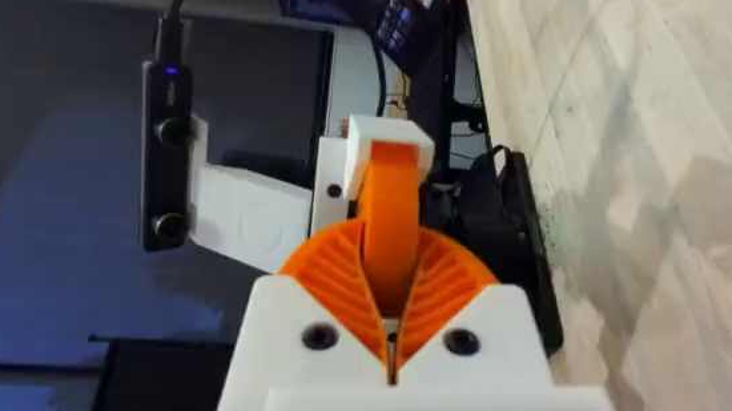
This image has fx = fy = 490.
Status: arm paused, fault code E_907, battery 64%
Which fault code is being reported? The fault code is E_907.
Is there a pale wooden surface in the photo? Yes, there is a pale wooden surface along the right side.
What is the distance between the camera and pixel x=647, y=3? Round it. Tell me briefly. The z-distance from the camera to pixel x=647, y=3 is 12 in.
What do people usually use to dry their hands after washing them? A towel
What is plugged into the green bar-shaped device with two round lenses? A cable, but the device is black.
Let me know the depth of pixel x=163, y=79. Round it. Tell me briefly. The camera sees pixel x=163, y=79 at a depth of 12 in.
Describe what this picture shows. A white and orange gripper is seen close up beside a pale wooden surface, with a bar-shaped device, cables and dark objects around it.
